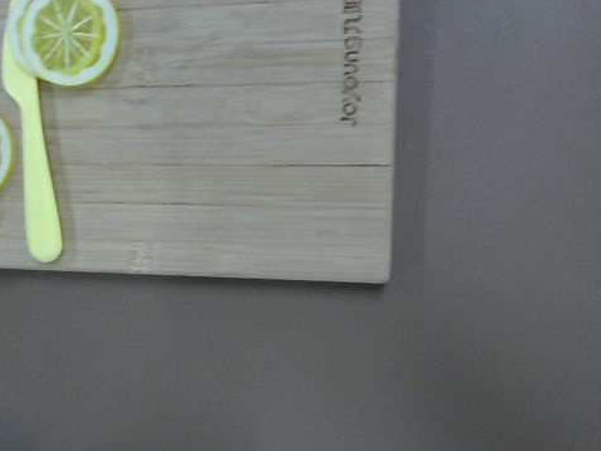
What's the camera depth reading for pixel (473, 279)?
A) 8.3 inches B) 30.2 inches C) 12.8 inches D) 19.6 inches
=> C
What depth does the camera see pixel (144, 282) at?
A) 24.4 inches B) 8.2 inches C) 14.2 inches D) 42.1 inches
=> C
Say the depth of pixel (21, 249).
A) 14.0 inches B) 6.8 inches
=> A
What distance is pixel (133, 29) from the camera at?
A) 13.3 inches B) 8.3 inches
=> A
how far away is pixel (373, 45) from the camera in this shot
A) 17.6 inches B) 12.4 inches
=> B
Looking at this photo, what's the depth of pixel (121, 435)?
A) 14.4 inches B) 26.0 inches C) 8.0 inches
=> A
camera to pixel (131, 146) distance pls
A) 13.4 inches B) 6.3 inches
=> A
